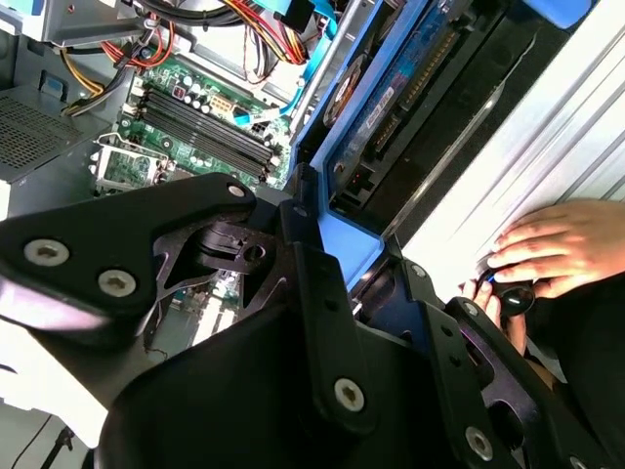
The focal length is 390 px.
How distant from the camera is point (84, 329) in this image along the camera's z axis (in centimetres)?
6.3

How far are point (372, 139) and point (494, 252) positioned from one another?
389mm

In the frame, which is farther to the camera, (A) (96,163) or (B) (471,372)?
(A) (96,163)

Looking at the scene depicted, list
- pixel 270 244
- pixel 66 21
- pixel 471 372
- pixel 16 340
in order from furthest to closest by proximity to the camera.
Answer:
1. pixel 66 21
2. pixel 270 244
3. pixel 471 372
4. pixel 16 340

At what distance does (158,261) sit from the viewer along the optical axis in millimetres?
89

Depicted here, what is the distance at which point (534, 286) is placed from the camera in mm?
452

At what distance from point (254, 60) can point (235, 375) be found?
347 mm

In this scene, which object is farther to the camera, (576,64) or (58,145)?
(576,64)

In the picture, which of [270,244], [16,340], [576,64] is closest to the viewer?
[16,340]

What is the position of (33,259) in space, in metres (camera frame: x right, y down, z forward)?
(-0.046, 0.004, 0.063)

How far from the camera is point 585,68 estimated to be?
360mm

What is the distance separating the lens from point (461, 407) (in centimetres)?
7.5

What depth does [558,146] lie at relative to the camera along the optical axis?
39.9 centimetres

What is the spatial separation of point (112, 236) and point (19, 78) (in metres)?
0.416

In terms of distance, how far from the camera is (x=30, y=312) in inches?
2.42

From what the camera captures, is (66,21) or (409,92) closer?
(409,92)

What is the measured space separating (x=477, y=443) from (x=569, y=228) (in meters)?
0.417

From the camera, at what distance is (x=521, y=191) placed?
0.426 m

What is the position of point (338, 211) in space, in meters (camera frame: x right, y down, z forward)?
(0.010, -0.008, 0.143)

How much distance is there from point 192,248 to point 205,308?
39.5 centimetres

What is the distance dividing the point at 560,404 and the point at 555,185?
0.398 meters

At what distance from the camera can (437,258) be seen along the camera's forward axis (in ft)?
1.561

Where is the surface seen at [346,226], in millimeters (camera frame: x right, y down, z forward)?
(12, -2, 135)
